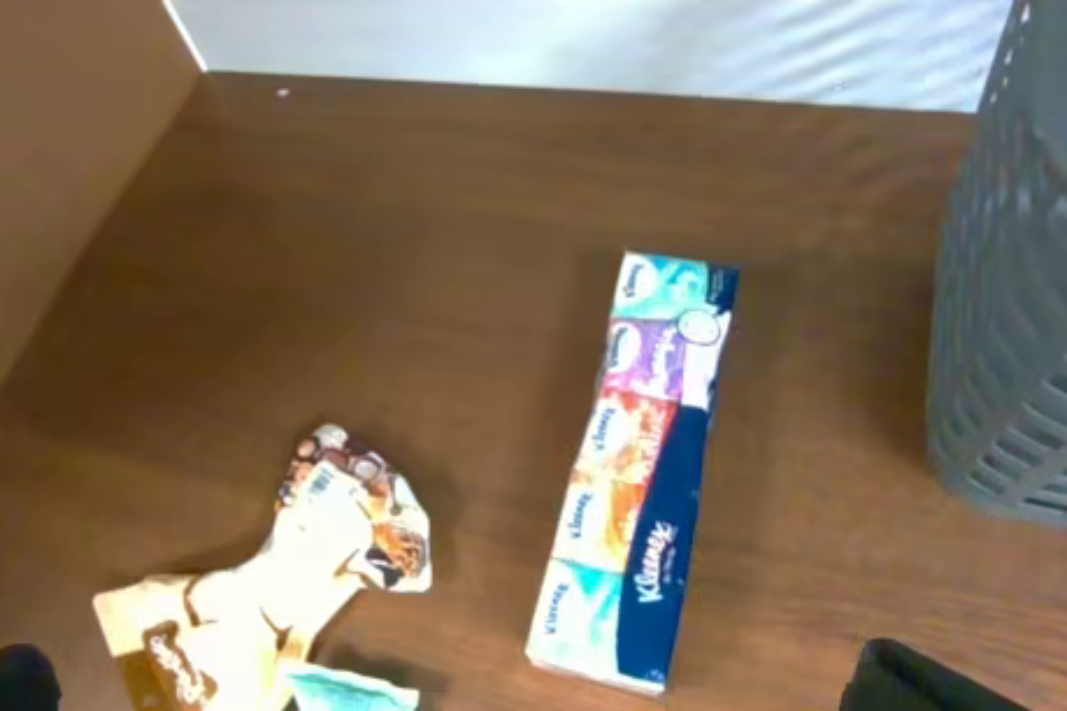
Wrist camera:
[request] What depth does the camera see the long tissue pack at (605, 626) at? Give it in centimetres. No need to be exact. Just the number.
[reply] 39
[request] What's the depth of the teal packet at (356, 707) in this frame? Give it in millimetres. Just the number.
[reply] 429
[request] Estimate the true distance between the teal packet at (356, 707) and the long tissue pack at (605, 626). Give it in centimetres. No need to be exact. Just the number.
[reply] 15
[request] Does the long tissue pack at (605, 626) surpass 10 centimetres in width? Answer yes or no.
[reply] No.
